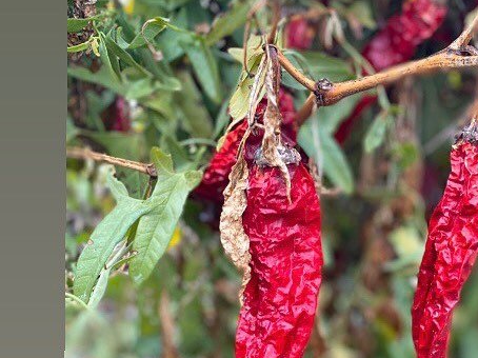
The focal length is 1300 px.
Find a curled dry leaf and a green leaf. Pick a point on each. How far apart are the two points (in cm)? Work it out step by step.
Curled dry leaf: at (236, 219), depth ≈ 33.2 cm
Green leaf: at (160, 215), depth ≈ 34.0 cm
Difference across the image ≈ 2.1 cm
Depth difference = 34.0 - 33.2 = 0.8 cm
Straight-line distance = √(difference across the image² + depth difference²) = √(2.1² + 0.8²) = 2.2 cm
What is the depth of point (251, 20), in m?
0.383
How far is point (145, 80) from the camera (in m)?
0.379
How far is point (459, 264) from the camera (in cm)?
33.6
